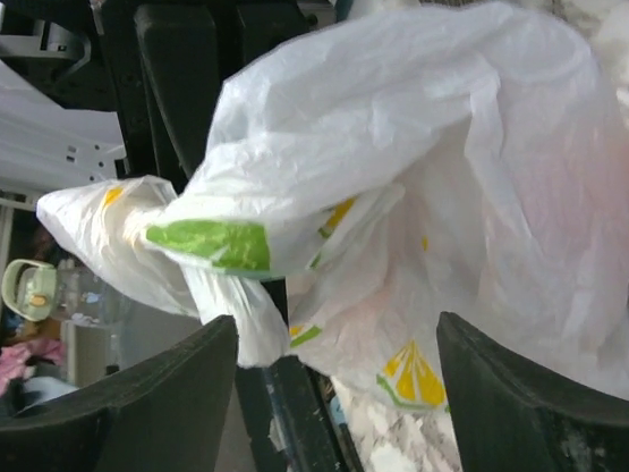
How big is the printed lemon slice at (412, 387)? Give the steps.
Real size: about 3.2 cm
Edges: (394, 357), (424, 405)
Size in pixels = sqrt((424 - 394)^2 + (405 - 357)^2) = 57 px
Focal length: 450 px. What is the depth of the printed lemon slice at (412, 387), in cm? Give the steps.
Distance = focal length * real size / size in pixels = 450 * 3.2 / 57 = 25.3 cm
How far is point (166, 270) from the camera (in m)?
0.169
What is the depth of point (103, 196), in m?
0.162
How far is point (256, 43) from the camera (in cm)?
13.9
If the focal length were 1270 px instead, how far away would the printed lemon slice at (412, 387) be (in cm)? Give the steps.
Distance = focal length * real size / size in pixels = 1270 * 3.2 / 57 = 71.3 cm
